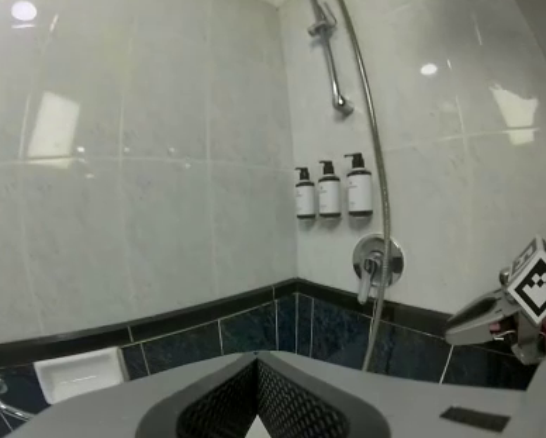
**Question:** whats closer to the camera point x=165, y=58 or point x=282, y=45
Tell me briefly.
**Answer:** Of point x=282, y=45 and point x=165, y=58, the one nearer the lens is point x=165, y=58.

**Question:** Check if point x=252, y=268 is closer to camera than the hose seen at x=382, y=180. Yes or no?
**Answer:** no

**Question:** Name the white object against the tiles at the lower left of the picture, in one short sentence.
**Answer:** It looks like a white soap dish fixed to the wall.

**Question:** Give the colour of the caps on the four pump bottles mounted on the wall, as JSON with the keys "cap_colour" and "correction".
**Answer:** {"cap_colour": "black", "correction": "There are three pump bottles on the wall, not four."}

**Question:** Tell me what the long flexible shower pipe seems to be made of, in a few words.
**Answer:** Shiny metal

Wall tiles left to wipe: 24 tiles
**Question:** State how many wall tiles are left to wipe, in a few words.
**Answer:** 24 tiles

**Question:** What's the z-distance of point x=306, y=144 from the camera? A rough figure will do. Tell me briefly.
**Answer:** Point x=306, y=144 is at a depth of 0.74 m.

